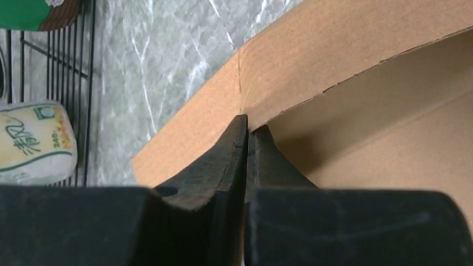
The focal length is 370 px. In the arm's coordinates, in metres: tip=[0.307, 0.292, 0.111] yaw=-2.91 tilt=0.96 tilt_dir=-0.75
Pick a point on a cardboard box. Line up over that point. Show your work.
Cardboard box: at (378, 83)
Going straight down, the gripper lands at: (342, 98)
Gap right in the image ≈ 0.019 m
Gap up in the image ≈ 0.010 m
Image right, in the arm's axes = (cos(yaw), sin(yaw)) = (cos(-2.91), sin(-2.91)) = (-0.973, -0.230)
Image up, in the arm's axes = (-sin(yaw), cos(yaw)) = (0.230, -0.973)
Move = gap right × image right + gap up × image up = 0.019 × (-0.973, -0.230) + 0.010 × (0.230, -0.973) = (-0.016, -0.014) m
New position = tip + move = (0.307, 0.292) + (-0.016, -0.014) = (0.291, 0.278) m
Distance to move = √((-0.016)² + (-0.014)²) = 0.021 m
Lined up before moving (within 0.02 m)? 0.021 ≥ 0.02, so no
